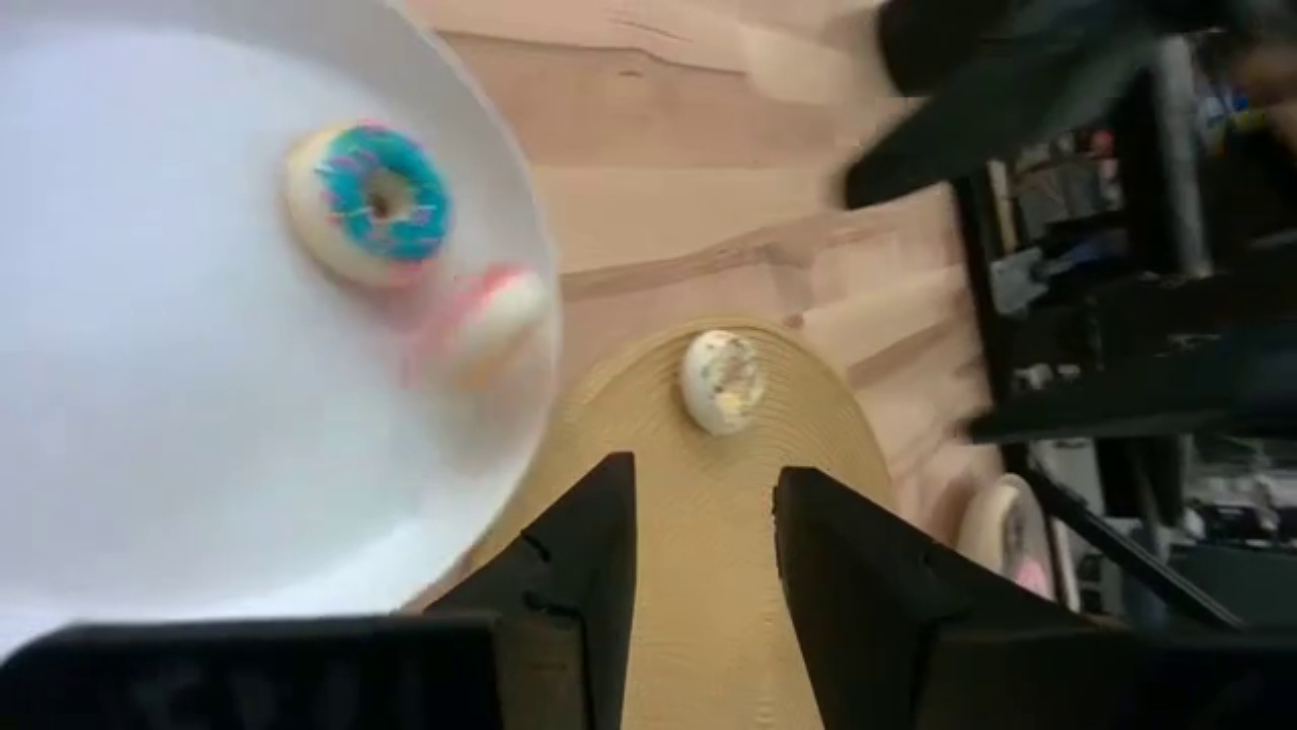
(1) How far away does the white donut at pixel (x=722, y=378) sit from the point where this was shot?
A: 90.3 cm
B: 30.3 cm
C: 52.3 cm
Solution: B: 30.3 cm
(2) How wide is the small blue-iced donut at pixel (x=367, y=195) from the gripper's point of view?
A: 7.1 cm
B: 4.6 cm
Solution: B: 4.6 cm
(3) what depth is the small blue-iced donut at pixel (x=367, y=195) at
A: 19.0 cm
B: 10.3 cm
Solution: A: 19.0 cm
